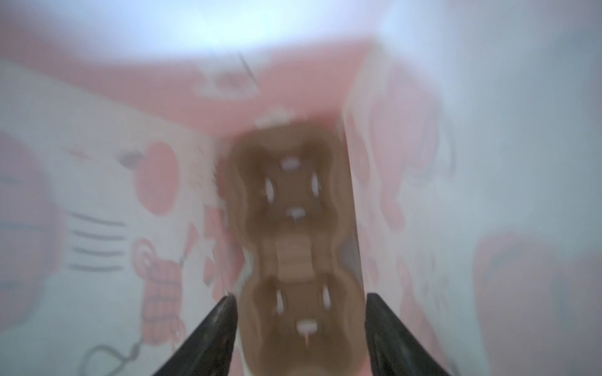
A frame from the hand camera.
Operator: So how far away from us is the surface at (x=368, y=306) in this picture?
Robot: 0.091 metres
Operator: I want to know how far the surface at (x=226, y=329) is from the surface at (x=240, y=335).
Robot: 0.117 metres
Operator: Of the surface at (x=240, y=335) and the surface at (x=400, y=351), is the latter farther from the camera? (Y/N)
Robot: N
Operator: Please tell me the depth of the surface at (x=226, y=329) as seen from the camera.
Robot: 0.083 metres
Operator: How far is the surface at (x=232, y=327) from where the picture was taken?
Robot: 0.092 metres
Operator: How far back from the lens is the surface at (x=382, y=329)?
Robot: 0.077 metres
Operator: How far apart are the surface at (x=368, y=306) and the surface at (x=205, y=339) in real space, point to point?
Robot: 0.064 metres
